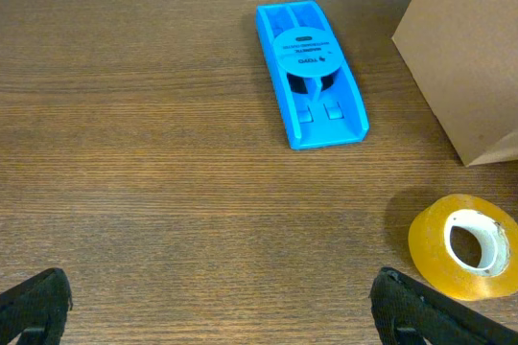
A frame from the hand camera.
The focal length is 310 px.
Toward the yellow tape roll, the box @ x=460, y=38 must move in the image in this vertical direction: down.
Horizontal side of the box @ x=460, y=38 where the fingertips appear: left
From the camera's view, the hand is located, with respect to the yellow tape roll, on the left.
